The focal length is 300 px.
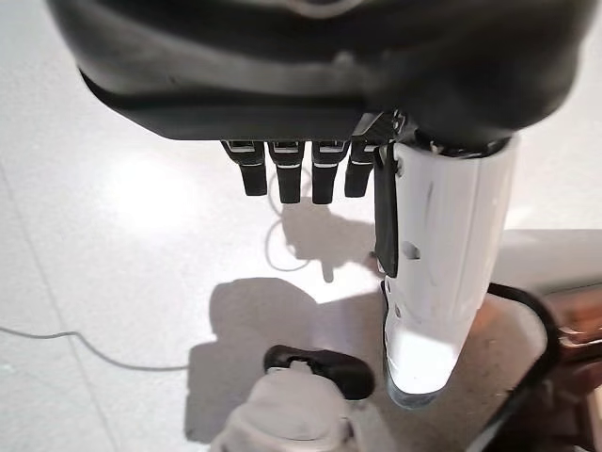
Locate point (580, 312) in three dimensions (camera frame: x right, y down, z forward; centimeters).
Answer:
(17.1, 5.6, 19.2)

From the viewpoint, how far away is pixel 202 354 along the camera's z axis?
1.712 feet

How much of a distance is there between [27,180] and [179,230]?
0.983 ft

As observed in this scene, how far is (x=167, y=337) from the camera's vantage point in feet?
1.721

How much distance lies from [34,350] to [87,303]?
11.2 centimetres

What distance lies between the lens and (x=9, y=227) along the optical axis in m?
0.548

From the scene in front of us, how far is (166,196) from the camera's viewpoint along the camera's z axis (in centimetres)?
56.7

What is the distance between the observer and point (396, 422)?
0.517m

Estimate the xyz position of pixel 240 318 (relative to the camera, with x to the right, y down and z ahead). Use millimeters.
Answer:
(-121, 168, 535)

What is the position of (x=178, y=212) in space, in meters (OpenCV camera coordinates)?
(-0.242, -0.019, 0.563)

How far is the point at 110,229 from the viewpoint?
1.814ft

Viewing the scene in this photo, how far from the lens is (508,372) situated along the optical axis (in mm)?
535

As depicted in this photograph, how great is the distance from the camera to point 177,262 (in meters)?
0.548

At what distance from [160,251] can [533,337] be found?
687mm

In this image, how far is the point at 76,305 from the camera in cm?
52.9

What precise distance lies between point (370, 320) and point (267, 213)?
0.269 m

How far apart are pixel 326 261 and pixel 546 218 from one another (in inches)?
17.40

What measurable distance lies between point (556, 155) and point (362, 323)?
1.725 feet
